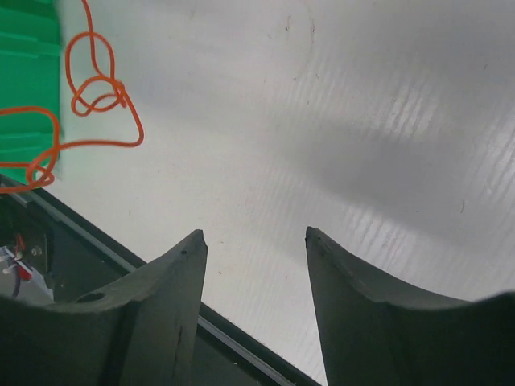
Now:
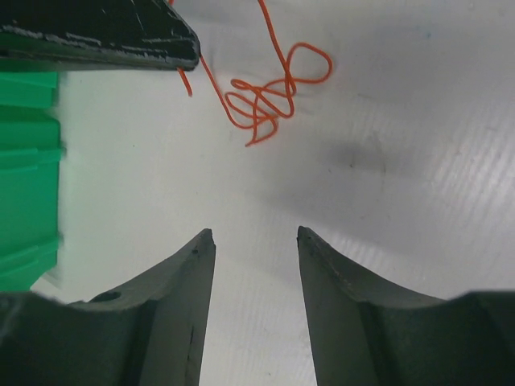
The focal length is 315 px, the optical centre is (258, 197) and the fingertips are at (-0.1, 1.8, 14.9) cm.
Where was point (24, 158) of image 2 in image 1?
[24, 44]
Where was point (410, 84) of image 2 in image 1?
out of view
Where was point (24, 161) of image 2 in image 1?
[26, 47]
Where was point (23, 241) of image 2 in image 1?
[27, 125]
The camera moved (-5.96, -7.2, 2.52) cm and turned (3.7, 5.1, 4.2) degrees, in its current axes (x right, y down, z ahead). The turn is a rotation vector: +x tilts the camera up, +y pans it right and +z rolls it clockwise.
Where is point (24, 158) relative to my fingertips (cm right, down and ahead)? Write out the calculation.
In image 1: (24, 44)
Lens distortion: small
With the camera's turn undone = (24, 44) rotated by (-3.7, -5.1, -4.2) degrees = (-26, 77)
Disparity in y = 77 - 158 = -81 px
Pixels from centre = 77 - 197 = -120 px
Depth = (focal length * move down - pixels from centre * move ahead) / disparity = (315 * (-7.2) - (-120) * 2.52) / (-81) = (-2268 - (-302.4)) / (-81) = -1965.6 / (-81) = 24.3 cm
Right of the camera ~ -18.3 cm
Down from the camera ~ -3.0 cm
Offset = (right, down, depth) - fingertips = (-18.3, -3.0, 24.3) - (-0.1, 1.8, 14.9) = (-18.2, -4.8, 9.4) cm
Would closing now pinch that exact spot? no
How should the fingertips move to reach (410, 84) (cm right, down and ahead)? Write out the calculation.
In image 1: out of view, so can't triangulate
Estimated depth ~ 15.2 cm
Right of the camera = (x - centre x) * depth / focal length = (410 - 258) * 15.2 / 315 = 7.3 cm
Down from the camera = (y - centre y) * depth / focal length = (84 - 197) * 15.2 / 315 = -5.5 cm
Offset = (right, down, depth) - fingertips = (7.3, -5.5, 15.2) - (-0.1, 1.8, 14.9) = (7.4, -7.3, 0.3) cm
Would closing now pinch that exact spot? no
